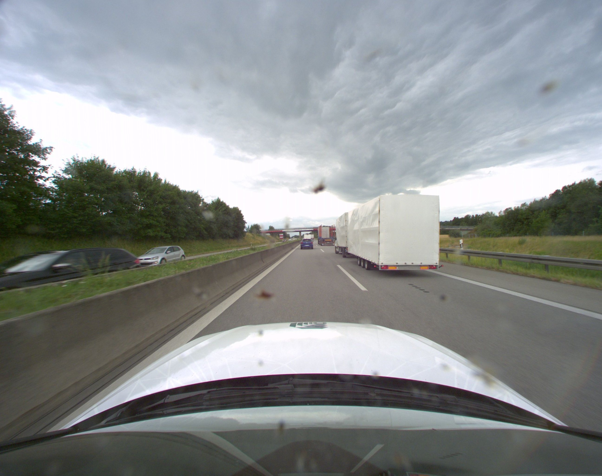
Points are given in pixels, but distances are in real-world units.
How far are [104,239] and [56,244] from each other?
5.63 meters

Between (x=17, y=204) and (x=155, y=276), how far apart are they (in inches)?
868

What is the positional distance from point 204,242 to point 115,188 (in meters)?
21.9

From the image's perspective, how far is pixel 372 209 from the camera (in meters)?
9.14

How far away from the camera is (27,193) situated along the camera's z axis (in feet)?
55.2

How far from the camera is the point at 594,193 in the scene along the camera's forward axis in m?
49.4

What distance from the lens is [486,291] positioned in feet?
19.9

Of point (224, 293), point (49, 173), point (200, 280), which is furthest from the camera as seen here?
point (49, 173)

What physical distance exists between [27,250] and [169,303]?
2272cm

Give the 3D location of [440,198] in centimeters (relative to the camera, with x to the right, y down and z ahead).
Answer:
(432, -122, 720)

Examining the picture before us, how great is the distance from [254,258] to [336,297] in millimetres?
5761

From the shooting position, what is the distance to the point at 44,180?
18.3m

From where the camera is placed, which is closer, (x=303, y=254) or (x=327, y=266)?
(x=327, y=266)

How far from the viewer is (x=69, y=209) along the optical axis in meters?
20.3

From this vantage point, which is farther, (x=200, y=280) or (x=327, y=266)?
(x=327, y=266)

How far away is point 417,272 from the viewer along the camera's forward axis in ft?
23.8

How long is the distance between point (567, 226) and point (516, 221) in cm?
1486

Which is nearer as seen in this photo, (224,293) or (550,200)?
(224,293)

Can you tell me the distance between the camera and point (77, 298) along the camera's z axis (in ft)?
10.1

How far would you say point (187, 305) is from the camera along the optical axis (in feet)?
14.8

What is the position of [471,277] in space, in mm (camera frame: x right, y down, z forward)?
(6014, 1441, 8137)

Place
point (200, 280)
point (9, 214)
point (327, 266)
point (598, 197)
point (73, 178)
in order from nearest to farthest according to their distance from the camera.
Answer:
point (200, 280)
point (327, 266)
point (9, 214)
point (73, 178)
point (598, 197)

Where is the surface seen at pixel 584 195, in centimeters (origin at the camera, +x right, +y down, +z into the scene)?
(6256, -912, 5048)
